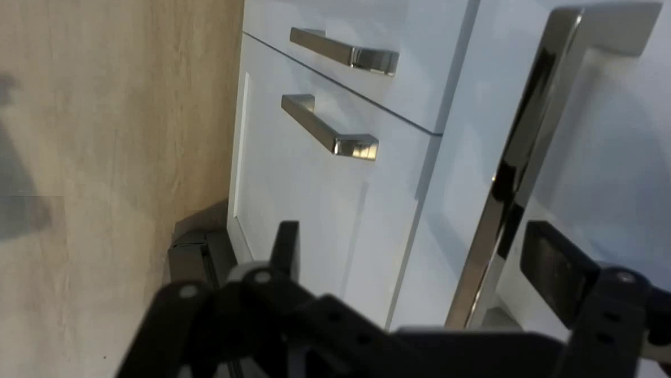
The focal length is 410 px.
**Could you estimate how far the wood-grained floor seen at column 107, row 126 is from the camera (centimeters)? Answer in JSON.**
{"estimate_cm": 78.8}

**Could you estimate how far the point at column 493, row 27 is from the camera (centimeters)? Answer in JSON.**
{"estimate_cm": 19.5}

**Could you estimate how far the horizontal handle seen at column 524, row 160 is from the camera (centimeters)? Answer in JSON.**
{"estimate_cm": 14.6}

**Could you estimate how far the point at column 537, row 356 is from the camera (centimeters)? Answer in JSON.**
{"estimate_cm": 8.9}

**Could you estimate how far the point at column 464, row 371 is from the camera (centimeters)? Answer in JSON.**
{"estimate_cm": 8.4}

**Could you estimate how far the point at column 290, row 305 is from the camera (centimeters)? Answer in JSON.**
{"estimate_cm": 9.7}

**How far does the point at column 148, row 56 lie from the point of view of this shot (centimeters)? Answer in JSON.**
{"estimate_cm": 76.6}

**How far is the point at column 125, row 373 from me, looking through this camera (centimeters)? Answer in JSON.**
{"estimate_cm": 8.1}

